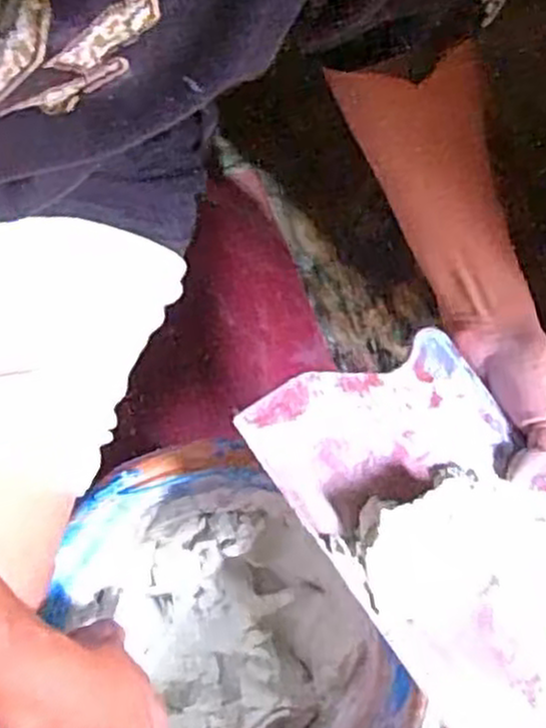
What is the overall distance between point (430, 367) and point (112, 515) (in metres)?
0.21

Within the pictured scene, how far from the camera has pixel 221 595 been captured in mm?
593

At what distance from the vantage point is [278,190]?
0.71 m

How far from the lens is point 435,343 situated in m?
0.47

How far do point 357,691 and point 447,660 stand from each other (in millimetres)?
135

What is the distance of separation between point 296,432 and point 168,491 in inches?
4.38

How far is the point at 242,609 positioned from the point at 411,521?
0.776 feet

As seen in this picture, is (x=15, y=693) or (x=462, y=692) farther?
(x=462, y=692)

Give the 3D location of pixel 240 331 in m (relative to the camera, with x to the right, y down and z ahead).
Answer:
(-0.030, -0.029, 0.692)

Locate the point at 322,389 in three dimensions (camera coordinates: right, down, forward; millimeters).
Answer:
(26, 13, 441)

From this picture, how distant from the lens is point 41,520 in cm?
40.6

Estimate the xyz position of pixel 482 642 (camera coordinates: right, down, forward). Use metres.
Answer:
(0.104, 0.139, 0.414)

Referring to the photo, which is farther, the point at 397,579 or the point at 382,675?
the point at 382,675

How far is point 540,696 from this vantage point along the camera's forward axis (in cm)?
41.4

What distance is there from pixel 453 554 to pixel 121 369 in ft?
0.70

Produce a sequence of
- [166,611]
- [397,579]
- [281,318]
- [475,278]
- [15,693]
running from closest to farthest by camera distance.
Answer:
[15,693]
[397,579]
[475,278]
[166,611]
[281,318]

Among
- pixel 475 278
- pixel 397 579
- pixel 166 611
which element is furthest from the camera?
pixel 166 611

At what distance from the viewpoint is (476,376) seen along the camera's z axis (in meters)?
0.47

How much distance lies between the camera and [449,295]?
0.47 meters

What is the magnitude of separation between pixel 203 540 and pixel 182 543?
1.5cm

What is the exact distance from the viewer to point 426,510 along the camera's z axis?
1.321 ft

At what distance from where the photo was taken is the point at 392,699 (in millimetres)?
483
